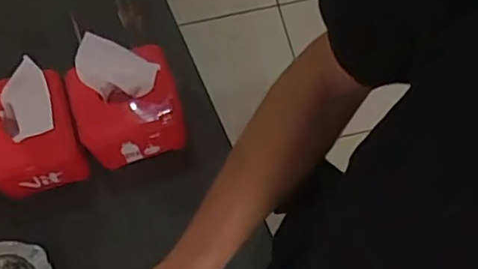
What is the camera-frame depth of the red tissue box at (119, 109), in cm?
70.0
